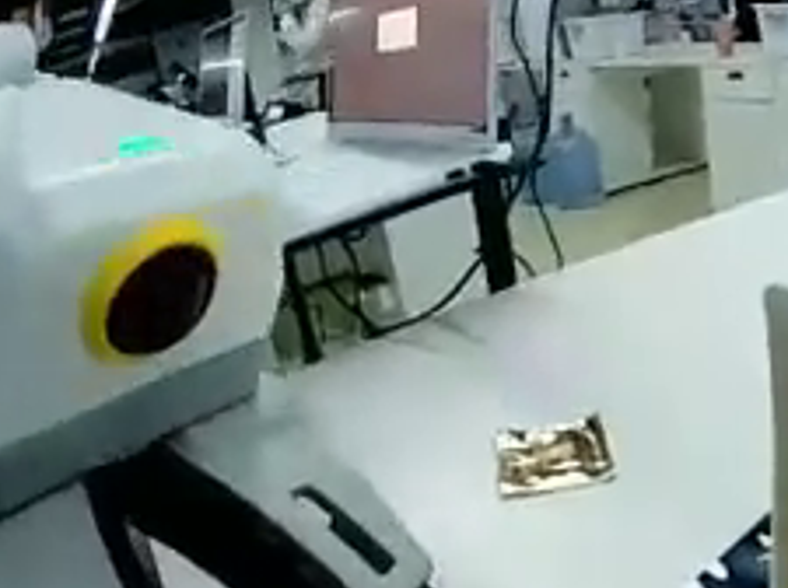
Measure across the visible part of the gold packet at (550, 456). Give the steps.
True size ≈ 6.4 cm
Edge pixels: (498, 465), (609, 447)
Size in the image = √((609 − 498)² + (465 − 447)²) = 112 px
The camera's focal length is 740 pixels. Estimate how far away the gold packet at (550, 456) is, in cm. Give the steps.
Distance from the camera = focal length × true size / size in the image = 740 × 6.4 / 112 = 42.3 cm
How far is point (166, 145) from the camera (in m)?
0.104
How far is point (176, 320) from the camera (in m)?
0.116
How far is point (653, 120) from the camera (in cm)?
369.8
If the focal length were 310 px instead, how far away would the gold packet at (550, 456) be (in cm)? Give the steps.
Distance from the camera = focal length × true size / size in the image = 310 × 6.4 / 112 = 17.7 cm
